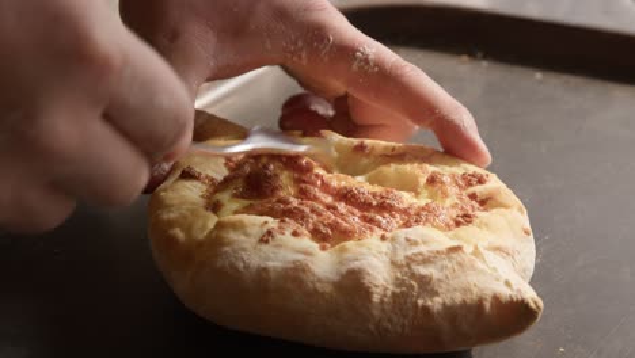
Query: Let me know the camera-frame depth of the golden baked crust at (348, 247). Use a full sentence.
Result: The golden baked crust at (348, 247) has a depth from the camera of 516 millimeters.
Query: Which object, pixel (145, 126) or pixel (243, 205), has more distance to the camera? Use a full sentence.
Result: Of pixel (145, 126) and pixel (243, 205), the one sitting further away is pixel (243, 205).
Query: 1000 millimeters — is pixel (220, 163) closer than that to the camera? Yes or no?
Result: Yes
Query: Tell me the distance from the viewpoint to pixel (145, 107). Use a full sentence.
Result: Looking through the camera, pixel (145, 107) is about 446 millimeters away.
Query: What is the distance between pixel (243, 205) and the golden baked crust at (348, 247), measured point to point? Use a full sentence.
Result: The distance of pixel (243, 205) from the golden baked crust at (348, 247) is about 56 millimeters.
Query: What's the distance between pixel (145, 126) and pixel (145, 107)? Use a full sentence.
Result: The estimated distance from pixel (145, 107) to pixel (145, 126) is 9 millimeters.
